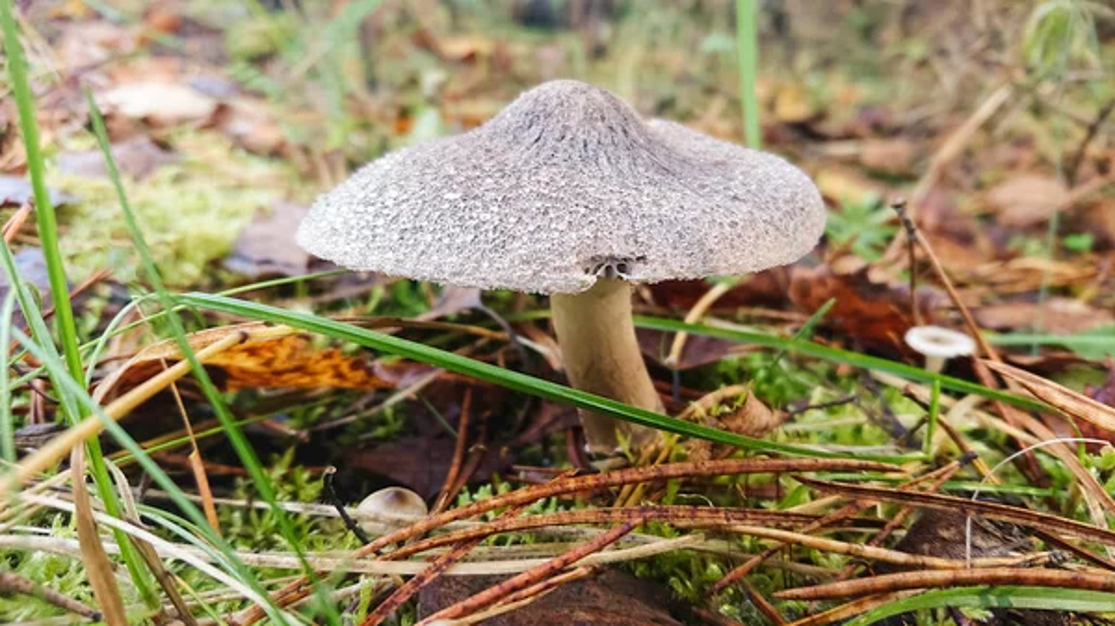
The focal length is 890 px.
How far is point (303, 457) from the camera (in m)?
0.132
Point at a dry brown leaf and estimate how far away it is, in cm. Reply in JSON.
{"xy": [259, 363], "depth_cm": 12.3}
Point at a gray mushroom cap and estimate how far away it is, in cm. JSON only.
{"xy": [569, 203], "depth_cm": 10.0}
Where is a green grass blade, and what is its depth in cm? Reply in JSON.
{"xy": [497, 378], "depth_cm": 9.6}
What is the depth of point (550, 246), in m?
0.095
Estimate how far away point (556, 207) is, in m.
0.099
